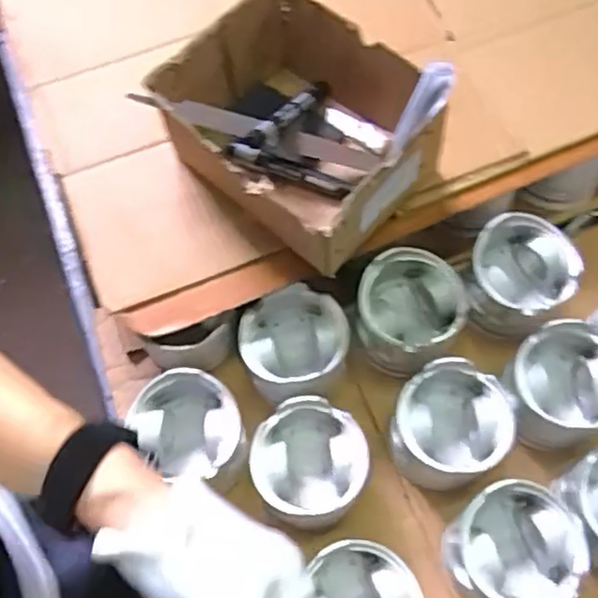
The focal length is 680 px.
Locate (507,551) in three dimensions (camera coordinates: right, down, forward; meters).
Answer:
(0.171, 0.207, 0.554)

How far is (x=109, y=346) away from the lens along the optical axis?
2.249 ft

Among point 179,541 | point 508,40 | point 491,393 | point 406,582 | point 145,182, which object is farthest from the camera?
point 508,40

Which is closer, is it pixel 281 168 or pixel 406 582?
pixel 406 582

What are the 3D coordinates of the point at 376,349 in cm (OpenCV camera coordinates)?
(7.1, 4.6, 61.5)

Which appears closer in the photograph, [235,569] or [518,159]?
[235,569]

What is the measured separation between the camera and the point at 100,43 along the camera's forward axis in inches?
33.29

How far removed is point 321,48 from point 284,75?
5.9cm

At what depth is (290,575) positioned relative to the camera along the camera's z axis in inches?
13.55

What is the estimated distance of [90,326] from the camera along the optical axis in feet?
2.30

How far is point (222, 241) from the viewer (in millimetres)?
595

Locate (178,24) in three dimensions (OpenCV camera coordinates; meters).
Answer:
(-0.147, -0.335, 0.830)

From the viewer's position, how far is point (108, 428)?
1.188ft

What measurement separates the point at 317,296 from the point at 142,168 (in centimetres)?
20.2

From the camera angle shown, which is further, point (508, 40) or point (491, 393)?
point (508, 40)

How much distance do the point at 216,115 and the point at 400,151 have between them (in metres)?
0.17

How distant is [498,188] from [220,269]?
0.26 meters

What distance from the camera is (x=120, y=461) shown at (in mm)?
345

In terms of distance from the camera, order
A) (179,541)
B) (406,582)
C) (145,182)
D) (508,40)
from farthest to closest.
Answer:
(508,40) > (145,182) > (406,582) > (179,541)

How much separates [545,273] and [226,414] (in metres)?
0.32

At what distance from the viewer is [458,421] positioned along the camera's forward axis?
601mm

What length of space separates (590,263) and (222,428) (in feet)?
1.44

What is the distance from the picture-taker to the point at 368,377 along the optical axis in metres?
0.62
